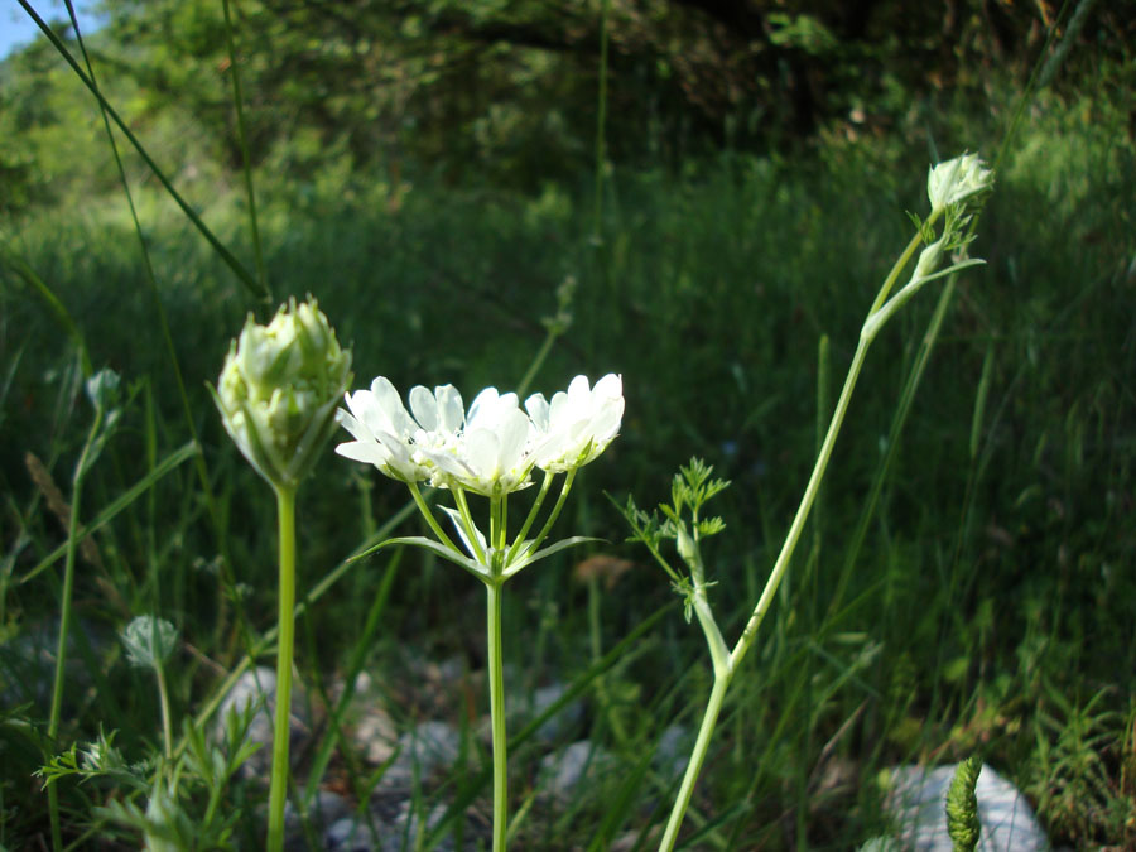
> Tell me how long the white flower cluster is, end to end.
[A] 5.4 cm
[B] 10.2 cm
[A]
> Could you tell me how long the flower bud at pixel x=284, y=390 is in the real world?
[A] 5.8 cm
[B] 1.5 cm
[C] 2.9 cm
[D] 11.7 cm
[C]
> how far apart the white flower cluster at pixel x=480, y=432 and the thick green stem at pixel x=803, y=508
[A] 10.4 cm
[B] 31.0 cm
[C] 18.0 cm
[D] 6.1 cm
[D]
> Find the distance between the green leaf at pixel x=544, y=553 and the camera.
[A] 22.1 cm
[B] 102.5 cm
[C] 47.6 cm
[A]
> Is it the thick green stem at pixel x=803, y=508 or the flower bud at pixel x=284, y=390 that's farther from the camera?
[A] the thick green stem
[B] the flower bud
[A]
